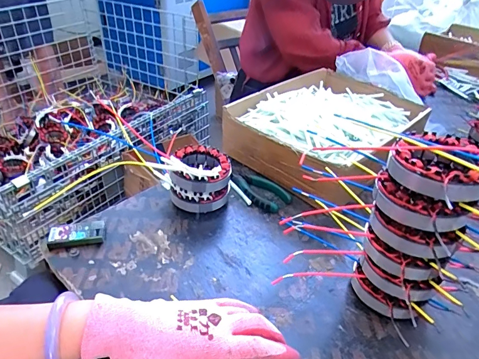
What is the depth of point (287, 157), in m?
0.63
